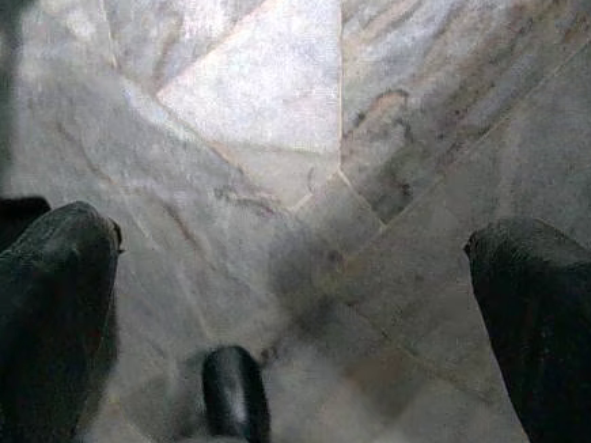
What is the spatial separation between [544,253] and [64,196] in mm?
635

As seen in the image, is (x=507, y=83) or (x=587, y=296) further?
(x=507, y=83)

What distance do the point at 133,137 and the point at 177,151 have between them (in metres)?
0.056

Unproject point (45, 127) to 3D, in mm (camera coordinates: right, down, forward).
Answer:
(-306, -116, 651)

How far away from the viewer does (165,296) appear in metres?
0.630

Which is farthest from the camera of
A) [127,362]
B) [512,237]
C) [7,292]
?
[127,362]

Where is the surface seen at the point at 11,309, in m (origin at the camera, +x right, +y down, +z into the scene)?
(-0.034, 0.010, 0.063)

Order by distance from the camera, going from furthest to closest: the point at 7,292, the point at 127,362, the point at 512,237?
the point at 127,362 → the point at 512,237 → the point at 7,292

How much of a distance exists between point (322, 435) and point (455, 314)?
8.01 inches

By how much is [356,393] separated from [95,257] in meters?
0.581

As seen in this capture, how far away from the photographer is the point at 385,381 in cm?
63.1

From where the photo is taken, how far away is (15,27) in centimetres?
66.4

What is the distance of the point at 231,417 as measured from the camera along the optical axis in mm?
580

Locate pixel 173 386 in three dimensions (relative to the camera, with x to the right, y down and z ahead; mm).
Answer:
(-141, 190, 621)

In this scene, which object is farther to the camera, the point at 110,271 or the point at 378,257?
the point at 378,257

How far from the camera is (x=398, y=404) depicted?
62.9cm

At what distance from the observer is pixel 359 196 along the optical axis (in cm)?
65.0

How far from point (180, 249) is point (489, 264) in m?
0.565

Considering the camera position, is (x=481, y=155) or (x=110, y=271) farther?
(x=481, y=155)

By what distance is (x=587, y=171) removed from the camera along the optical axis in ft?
2.181

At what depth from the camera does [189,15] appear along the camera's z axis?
26.44 inches

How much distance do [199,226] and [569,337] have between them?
1.920ft

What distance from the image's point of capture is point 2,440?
0.060 metres
